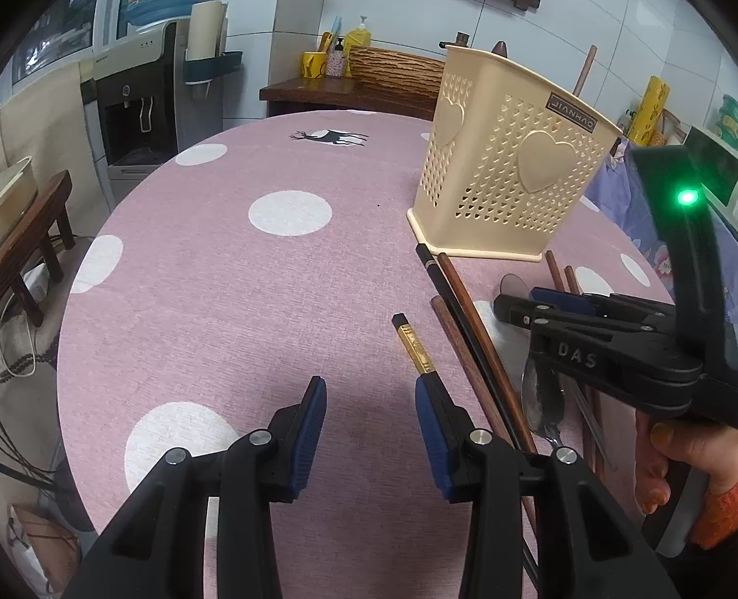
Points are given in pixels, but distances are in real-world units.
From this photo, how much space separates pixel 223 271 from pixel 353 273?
0.289 ft

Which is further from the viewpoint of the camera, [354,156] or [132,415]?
[354,156]

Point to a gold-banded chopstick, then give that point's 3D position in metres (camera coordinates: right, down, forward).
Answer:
[413, 346], at (0.025, 0.026, 0.161)

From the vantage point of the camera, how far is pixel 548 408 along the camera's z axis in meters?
0.140

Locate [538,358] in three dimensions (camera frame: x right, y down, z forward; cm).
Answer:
(7.6, 2.6, 11.4)

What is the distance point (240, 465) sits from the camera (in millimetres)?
62

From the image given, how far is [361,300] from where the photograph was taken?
7.12 inches

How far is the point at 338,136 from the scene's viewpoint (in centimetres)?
37.1

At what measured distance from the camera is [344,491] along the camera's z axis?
0.356 ft

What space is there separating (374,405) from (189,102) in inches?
33.74

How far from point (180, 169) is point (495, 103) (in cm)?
32.3

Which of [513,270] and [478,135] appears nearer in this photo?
[478,135]

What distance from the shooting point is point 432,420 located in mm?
90

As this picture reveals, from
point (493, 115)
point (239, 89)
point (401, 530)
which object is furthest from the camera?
point (239, 89)

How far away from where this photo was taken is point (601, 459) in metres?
0.126

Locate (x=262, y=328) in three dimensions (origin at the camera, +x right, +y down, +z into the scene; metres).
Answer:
(-0.059, 0.016, 0.156)

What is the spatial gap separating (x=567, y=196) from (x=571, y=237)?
15.5 cm

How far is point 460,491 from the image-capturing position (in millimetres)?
62
